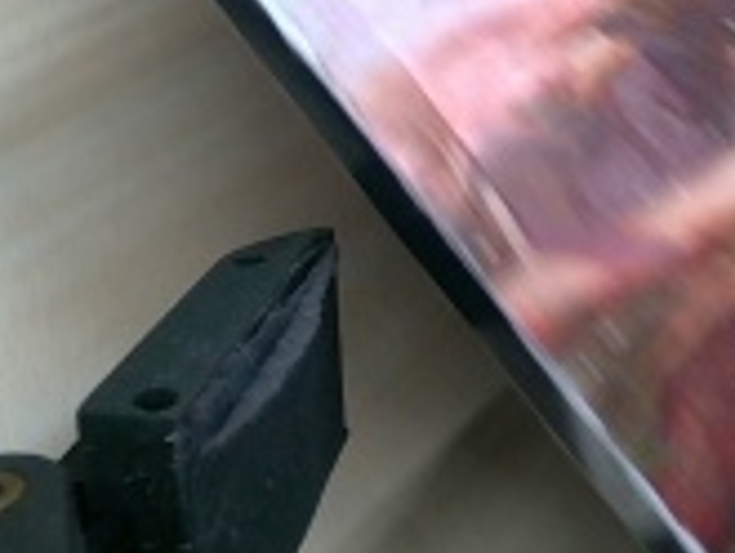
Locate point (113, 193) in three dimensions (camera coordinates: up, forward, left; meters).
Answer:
(0.012, 0.146, 0.035)

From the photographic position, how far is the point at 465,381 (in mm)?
139

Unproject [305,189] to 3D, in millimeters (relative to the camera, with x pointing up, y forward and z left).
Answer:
(13, 152, 9)

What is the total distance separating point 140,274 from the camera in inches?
5.55

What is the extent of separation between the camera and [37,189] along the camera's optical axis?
145 mm

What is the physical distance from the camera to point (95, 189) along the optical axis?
0.481 feet

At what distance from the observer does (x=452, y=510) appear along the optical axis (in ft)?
0.425

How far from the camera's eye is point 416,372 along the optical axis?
0.455 ft

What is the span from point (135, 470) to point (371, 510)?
0.227 feet

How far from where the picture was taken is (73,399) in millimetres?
131

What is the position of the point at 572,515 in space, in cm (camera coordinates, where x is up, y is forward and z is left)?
(-3.3, 13.2, -2.8)

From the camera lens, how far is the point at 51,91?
154 mm

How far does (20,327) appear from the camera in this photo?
0.134 meters

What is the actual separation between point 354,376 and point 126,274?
0.110 feet
